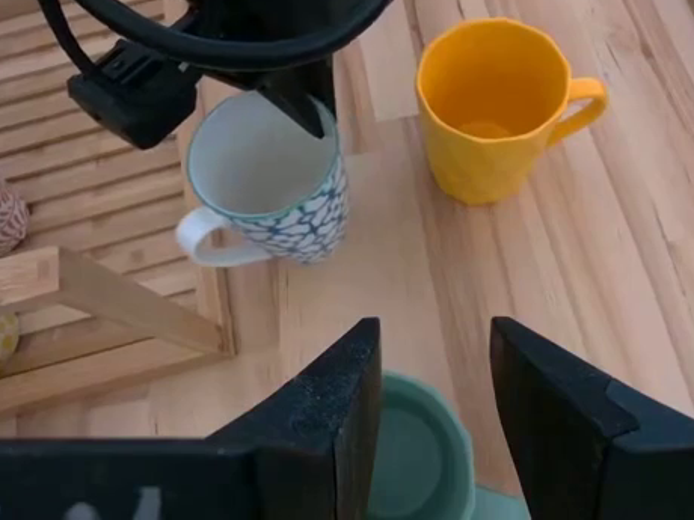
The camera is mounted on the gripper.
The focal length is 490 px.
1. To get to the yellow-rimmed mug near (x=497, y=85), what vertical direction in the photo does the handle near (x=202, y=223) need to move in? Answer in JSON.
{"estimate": "up"}
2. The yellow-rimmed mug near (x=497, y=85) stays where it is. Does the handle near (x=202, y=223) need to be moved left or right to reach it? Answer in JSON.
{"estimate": "right"}
